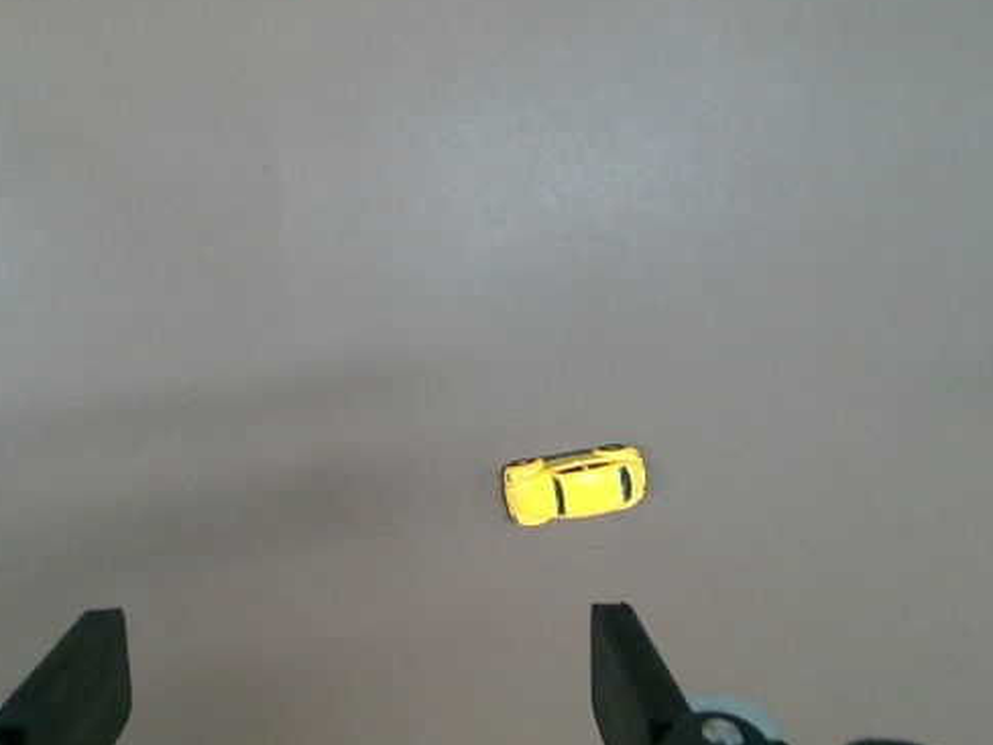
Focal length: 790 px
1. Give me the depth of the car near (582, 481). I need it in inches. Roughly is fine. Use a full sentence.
The depth of the car near (582, 481) is 23 inches.
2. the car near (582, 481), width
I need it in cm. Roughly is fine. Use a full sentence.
To fit around the car near (582, 481), the fingers should spread 5 centimeters.
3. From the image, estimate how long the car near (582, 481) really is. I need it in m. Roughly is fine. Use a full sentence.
At full length, the car near (582, 481) measures close to 0.10 meters.
